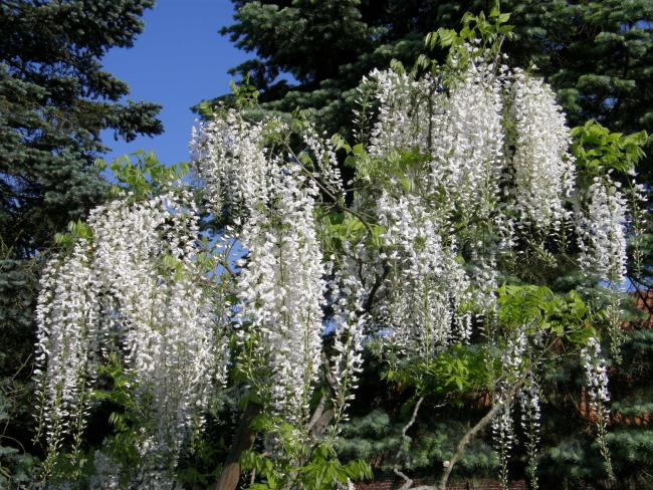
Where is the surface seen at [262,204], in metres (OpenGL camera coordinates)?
(-0.38, 0.25, -3.88)

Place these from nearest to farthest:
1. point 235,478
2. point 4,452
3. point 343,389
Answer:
point 343,389, point 235,478, point 4,452

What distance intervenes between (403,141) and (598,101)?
361cm

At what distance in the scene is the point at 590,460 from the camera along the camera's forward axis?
598 centimetres

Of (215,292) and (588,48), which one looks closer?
(215,292)

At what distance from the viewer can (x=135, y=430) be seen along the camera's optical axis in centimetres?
509

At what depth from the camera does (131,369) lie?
192 inches

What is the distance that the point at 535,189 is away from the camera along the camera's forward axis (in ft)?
15.4

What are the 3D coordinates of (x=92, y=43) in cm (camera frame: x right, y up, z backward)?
(-348, 300, -961)

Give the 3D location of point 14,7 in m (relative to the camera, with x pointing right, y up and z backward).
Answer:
(-4.20, 3.20, -8.67)

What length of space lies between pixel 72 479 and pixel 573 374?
192 inches

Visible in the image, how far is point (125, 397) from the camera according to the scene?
5.07m

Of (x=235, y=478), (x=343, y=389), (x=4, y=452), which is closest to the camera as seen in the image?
(x=343, y=389)

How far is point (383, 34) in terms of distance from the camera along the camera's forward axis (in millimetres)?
9109

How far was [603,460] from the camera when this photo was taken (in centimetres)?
588

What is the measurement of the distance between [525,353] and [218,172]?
3.10 metres

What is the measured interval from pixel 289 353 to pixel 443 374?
1.97m

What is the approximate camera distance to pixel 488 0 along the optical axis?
7.30 m

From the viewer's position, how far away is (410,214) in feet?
13.7

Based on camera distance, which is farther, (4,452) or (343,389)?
(4,452)

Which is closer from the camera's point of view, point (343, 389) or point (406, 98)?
point (343, 389)

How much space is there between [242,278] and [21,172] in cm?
547

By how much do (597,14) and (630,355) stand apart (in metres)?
3.64
